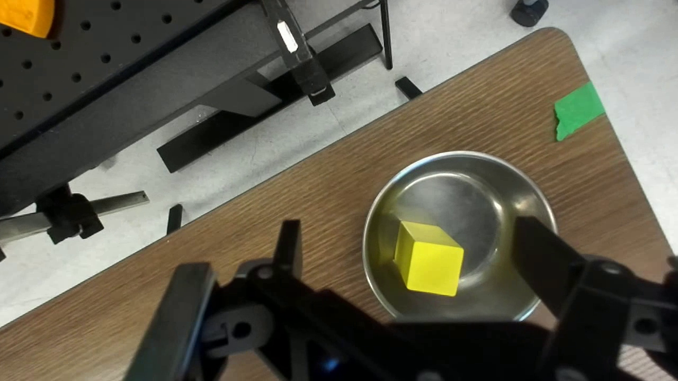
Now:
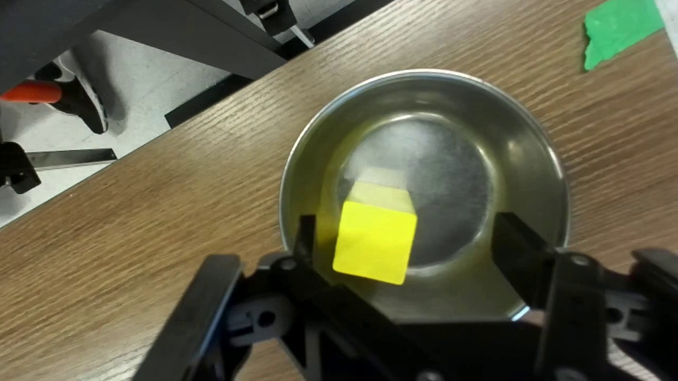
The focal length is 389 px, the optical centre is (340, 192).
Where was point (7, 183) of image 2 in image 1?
[81, 230]
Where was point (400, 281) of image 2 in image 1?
[453, 294]
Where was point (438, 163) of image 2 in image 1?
[460, 206]
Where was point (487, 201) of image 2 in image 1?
[496, 232]
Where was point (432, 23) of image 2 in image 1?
[452, 108]
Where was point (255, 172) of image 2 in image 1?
[322, 217]
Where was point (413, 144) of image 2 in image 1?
[441, 193]
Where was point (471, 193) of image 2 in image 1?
[484, 226]
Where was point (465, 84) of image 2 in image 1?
[489, 161]
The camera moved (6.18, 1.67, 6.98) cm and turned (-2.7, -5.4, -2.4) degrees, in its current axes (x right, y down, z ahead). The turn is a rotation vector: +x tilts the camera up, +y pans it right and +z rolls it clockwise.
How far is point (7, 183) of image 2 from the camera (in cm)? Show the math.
In image 1: (81, 230)
Lens distortion: small
Corrected for the turn = (81, 230) rotated by (2.7, 5.4, 2.4) degrees = (131, 200)
Parallax in x = 131 − 7 = 124 px
Pixels from centre = 131 − 340 = -209 px
Depth = (focal length × move right − pixels from centre × move ahead) ÷ parallax = (389 × 6.18 − (-209) × 6.98) ÷ 124 = (2404.02 − (-1458.82)) ÷ 124 = 3862.84 ÷ 124 = 31.2 cm
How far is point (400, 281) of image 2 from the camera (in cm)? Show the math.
In image 1: (453, 294)
Lens distortion: small
Corrected for the turn = (453, 294) rotated by (2.7, 5.4, 2.4) degrees = (488, 283)
Parallax in x = 488 − 400 = 88 px
Pixels from centre = 488 − 340 = 148 px
Depth = (focal length × move right − pixels from centre × move ahead) ÷ parallax = (389 × 6.18 − 148 × 6.98) ÷ 88 = (2404.02 − 1033.04) ÷ 88 = 1370.98 ÷ 88 = 15.6 cm
